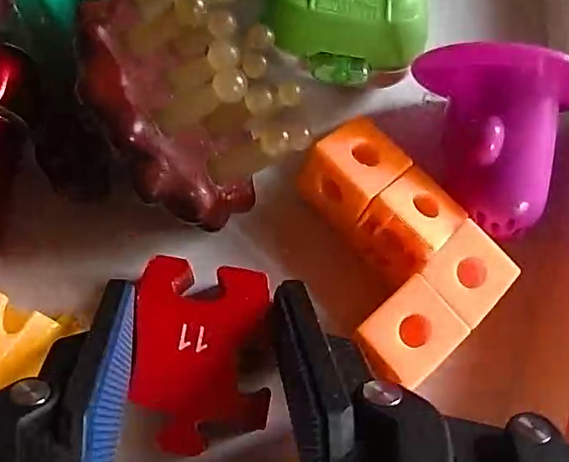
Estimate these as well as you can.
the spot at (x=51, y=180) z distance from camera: 129mm
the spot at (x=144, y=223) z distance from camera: 139mm
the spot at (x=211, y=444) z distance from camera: 119mm
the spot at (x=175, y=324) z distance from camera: 114mm
